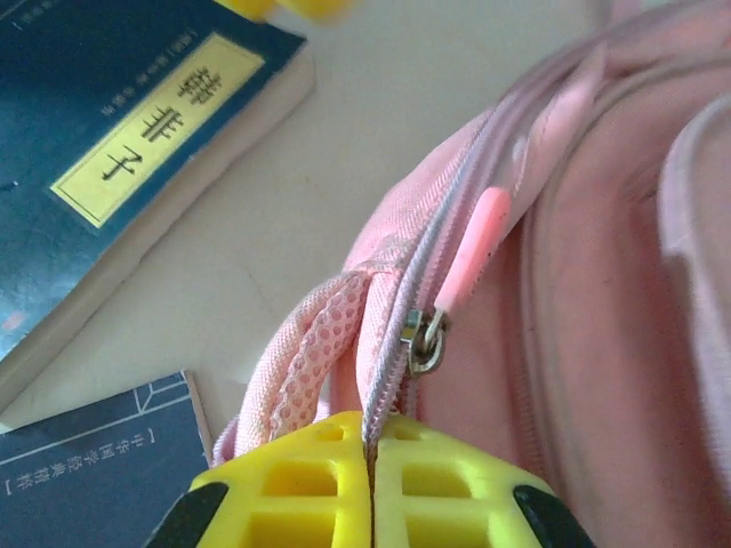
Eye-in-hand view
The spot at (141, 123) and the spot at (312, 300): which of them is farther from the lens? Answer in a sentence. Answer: The spot at (141, 123) sits farther back.
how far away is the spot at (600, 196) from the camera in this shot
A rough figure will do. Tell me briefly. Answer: Looks like 16 centimetres.
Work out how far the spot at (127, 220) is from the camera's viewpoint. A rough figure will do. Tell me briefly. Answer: 16 centimetres.
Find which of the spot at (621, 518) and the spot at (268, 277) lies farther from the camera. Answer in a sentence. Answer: The spot at (268, 277) is further away.
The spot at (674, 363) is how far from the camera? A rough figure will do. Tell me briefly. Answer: Depth: 14 centimetres.
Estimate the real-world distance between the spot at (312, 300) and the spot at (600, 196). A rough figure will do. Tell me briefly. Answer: Looks like 12 centimetres.
